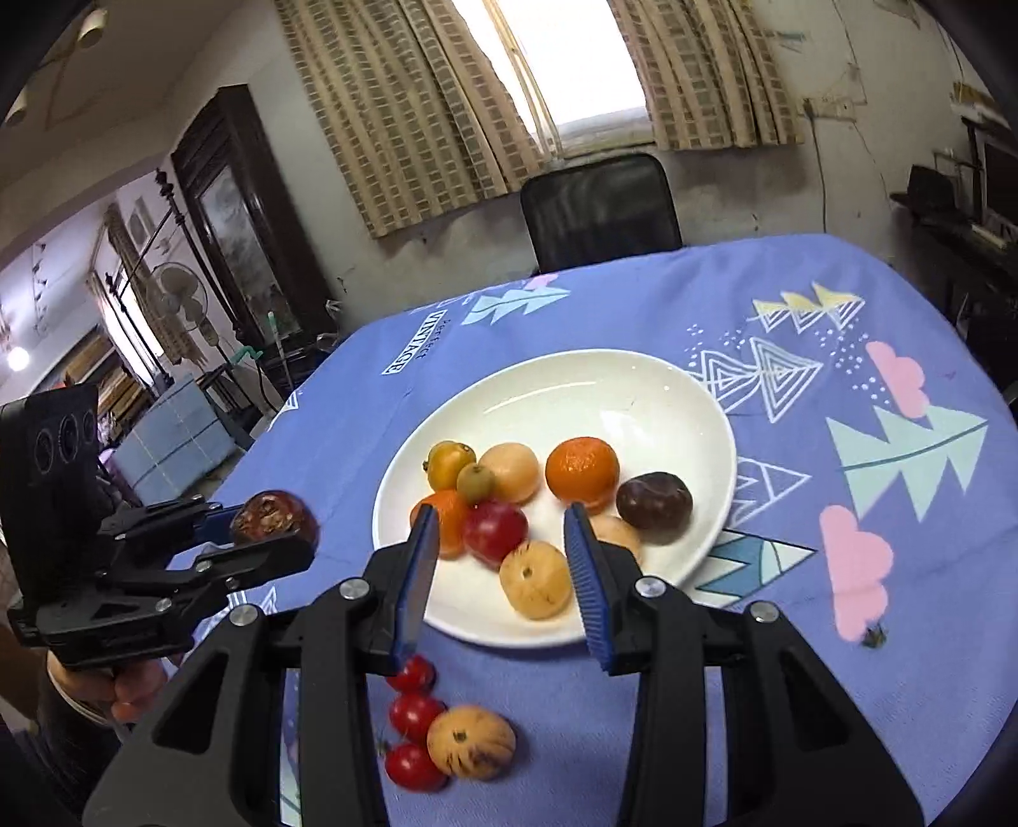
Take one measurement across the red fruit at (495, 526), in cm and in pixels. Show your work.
Physical size ~ 3.8 cm
Edges: (472, 552), (516, 506)
Size in the image = sqrt((516 - 472)**2 + (552 - 506)**2) = 64 px
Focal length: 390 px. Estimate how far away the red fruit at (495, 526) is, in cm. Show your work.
Depth = focal length * physical size / size in the image = 390 * 3.8 / 64 = 23.2 cm
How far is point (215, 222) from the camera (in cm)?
129.2
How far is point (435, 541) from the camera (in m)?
0.113
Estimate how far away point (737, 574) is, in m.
0.176
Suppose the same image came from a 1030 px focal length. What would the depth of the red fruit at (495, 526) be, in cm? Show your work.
Depth = focal length * physical size / size in the image = 1030 * 3.8 / 64 = 61.2 cm
